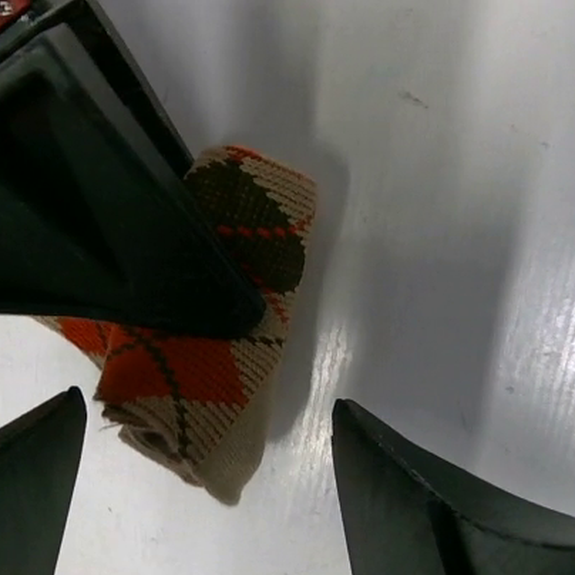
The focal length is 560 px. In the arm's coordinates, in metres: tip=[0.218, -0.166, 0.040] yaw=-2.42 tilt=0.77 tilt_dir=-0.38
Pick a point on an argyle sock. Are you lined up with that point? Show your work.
Argyle sock: pixel (190, 399)
Where the gripper would land if lowered vertically: (207, 408)
Offset right in the image ≈ 0.000 m
Offset up in the image ≈ 0.006 m
Image right, in the arm's axes = (cos(yaw), sin(yaw)) = (cos(-2.42), sin(-2.42)) = (-0.751, -0.661)
Image up, in the arm's axes = (-sin(yaw), cos(yaw)) = (0.661, -0.751)
Move = offset right · image right + offset up · image up = 0.000 · (-0.751, -0.661) + 0.006 · (0.661, -0.751) = (0.004, -0.005) m
Target = tip + move = (0.218, -0.166) + (0.004, -0.005) = (0.222, -0.171) m
Distance to move = √(0.004² + (-0.005)²) = 0.006 m
Lined up (within 0.02 m)? 0.006 < 0.02, so yes
